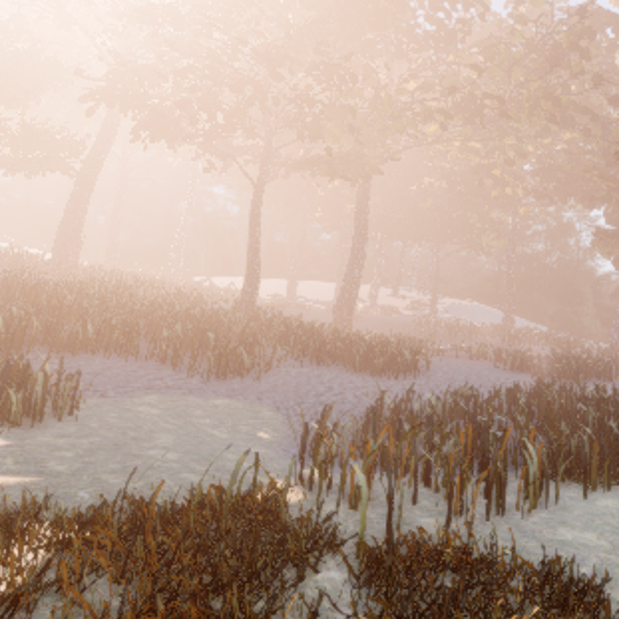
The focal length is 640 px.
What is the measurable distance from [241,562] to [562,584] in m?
3.44

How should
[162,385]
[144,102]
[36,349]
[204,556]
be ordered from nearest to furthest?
[204,556]
[162,385]
[36,349]
[144,102]

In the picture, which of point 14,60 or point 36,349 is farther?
point 14,60

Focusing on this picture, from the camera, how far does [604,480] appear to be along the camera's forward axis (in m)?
11.4

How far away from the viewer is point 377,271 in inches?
2875

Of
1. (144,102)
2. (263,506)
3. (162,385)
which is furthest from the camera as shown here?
(144,102)

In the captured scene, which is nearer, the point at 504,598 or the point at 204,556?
the point at 504,598

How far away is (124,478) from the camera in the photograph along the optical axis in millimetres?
10230

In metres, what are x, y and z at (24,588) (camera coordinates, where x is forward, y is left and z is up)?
(6.15, 2.26, -2.25)

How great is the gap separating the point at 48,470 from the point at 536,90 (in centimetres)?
3754

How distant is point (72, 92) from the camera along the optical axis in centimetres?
5472

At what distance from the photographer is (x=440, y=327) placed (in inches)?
2230

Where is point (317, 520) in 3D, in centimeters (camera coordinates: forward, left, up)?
(808, -19, -246)

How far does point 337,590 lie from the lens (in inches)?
265

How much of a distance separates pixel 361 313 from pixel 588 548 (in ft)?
174

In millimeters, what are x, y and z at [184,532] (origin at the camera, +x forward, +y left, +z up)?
(7007, 1152, -2158)

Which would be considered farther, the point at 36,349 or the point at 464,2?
the point at 464,2

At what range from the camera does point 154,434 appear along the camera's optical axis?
13995 mm

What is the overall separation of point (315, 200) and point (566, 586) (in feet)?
208

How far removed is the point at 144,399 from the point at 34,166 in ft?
88.2

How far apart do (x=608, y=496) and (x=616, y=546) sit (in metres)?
3.27

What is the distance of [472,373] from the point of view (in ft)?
102

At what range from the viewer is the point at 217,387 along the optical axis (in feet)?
67.2
